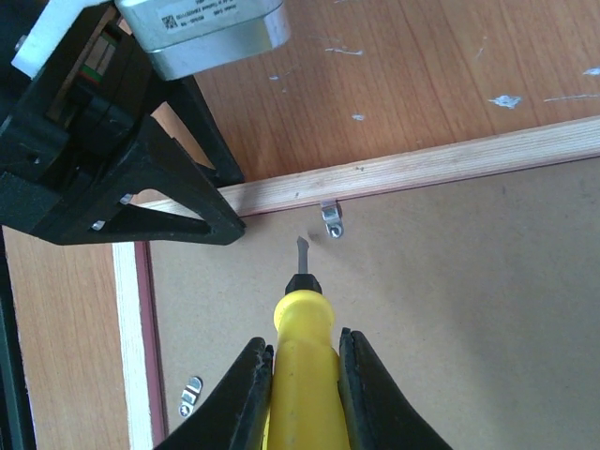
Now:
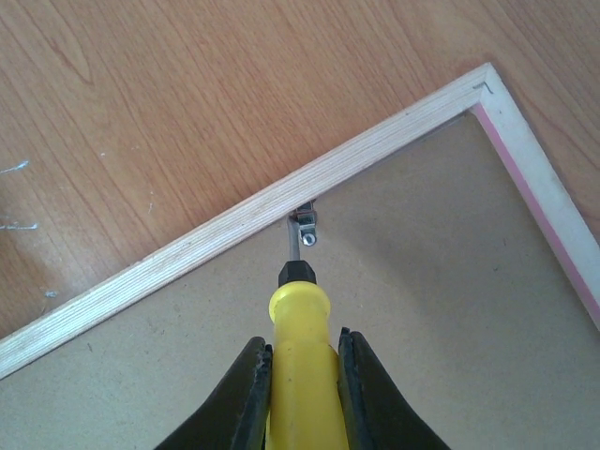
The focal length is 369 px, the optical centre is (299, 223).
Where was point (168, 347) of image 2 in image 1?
[462, 192]
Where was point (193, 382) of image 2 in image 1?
[480, 235]
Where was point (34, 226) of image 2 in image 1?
[359, 52]
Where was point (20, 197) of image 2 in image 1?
[353, 24]
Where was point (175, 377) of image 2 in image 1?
[462, 224]
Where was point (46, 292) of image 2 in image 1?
[354, 115]
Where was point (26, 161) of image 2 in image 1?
out of view
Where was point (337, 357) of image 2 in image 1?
on the gripper
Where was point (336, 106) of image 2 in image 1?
out of view
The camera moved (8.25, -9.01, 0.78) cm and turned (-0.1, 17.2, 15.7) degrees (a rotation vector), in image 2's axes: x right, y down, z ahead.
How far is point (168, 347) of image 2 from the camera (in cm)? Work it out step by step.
In image 1: (462, 192)
Lens distortion: small
With the camera's turn undone = (462, 192) rotated by (0.1, -17.2, -15.7) degrees = (330, 168)
Disparity in y = 168 − 347 = -179 px
Pixels from centre = 168 − 223 = -55 px
Depth = (focal length × move down − pixels from centre × move ahead) ÷ disparity = (369 × (-9.01) − (-55) × 0.78) ÷ (-179) = (-3324.69 − (-42.9)) ÷ (-179) = -3281.79 ÷ (-179) = 18.3 cm
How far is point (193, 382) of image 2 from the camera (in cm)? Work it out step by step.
In image 1: (480, 235)
Lens distortion: small
With the camera's turn undone = (480, 235) rotated by (0.1, -17.2, -15.7) degrees = (355, 203)
Disparity in y = 203 − 382 = -179 px
Pixels from centre = 203 − 223 = -20 px
Depth = (focal length × move down − pixels from centre × move ahead) ÷ disparity = (369 × (-9.01) − (-20) × 0.78) ÷ (-179) = (-3324.69 − (-15.6)) ÷ (-179) = -3309.09 ÷ (-179) = 18.5 cm
